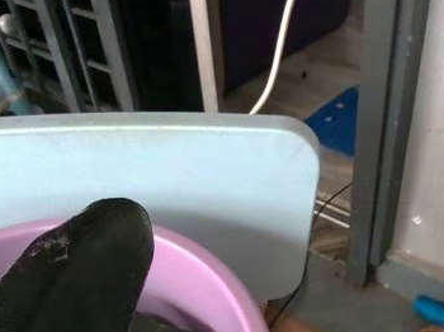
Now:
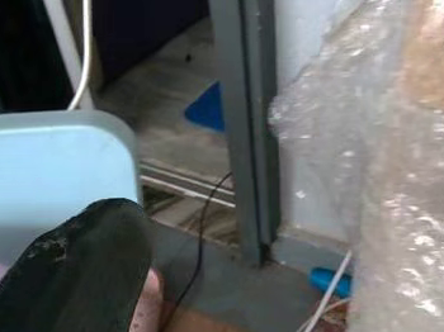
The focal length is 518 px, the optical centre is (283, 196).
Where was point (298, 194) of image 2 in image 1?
[415, 220]
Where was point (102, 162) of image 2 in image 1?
[292, 166]
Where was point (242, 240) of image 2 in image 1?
[350, 257]
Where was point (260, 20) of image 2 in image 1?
[409, 46]
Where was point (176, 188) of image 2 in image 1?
hidden
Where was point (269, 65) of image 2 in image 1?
[409, 90]
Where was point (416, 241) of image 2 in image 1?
out of view
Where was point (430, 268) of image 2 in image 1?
out of view
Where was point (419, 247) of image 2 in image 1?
out of view
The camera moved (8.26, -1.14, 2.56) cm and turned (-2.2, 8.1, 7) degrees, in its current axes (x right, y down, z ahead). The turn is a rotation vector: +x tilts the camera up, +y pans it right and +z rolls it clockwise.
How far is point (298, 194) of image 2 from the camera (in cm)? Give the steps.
Match in image 1: (415, 220)
Lens distortion: small
Corrected for the turn = (415, 220) rotated by (2.2, -8.1, -7) degrees = (340, 188)
Disparity in x = 340 − 298 = 42 px
Pixels from centre = 340 − 283 = 57 px
Depth = (focal length × move right − pixels from centre × move ahead) ÷ disparity = (518 × 8.26 − 57 × 2.56) ÷ 42 = (4278.68 − 145.92) ÷ 42 = 4132.76 ÷ 42 = 98.4 cm
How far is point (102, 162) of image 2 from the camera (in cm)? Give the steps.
Match in image 1: (292, 166)
Lens distortion: small
Corrected for the turn = (292, 166) rotated by (2.2, -8.1, -7) degrees = (214, 149)
Disparity in x = 214 − 102 = 112 px
Pixels from centre = 214 − 283 = -69 px
Depth = (focal length × move right − pixels from centre × move ahead) ÷ disparity = (518 × 8.26 − (-69) × 2.56) ÷ 112 = (4278.68 − (-176.64)) ÷ 112 = 4455.32 ÷ 112 = 39.8 cm
